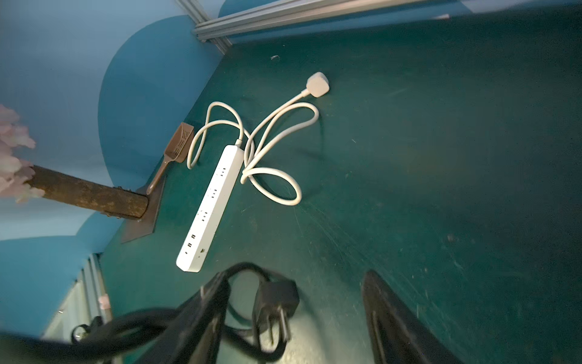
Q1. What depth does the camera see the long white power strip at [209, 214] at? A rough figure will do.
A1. 0.37 metres.

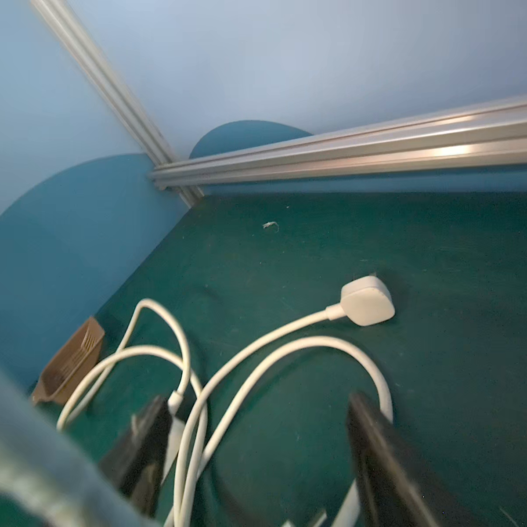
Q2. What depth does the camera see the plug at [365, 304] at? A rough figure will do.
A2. 0.23 metres.

